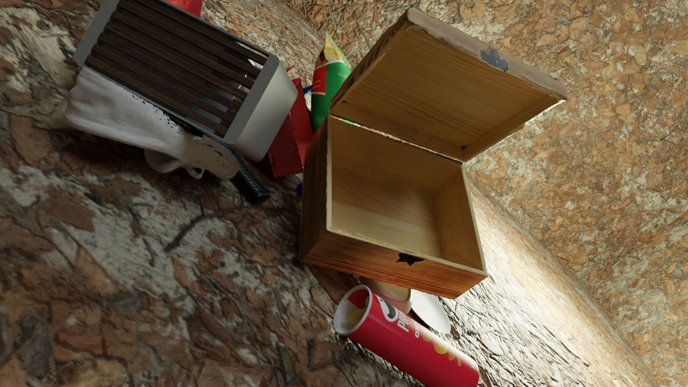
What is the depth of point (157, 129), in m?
0.560
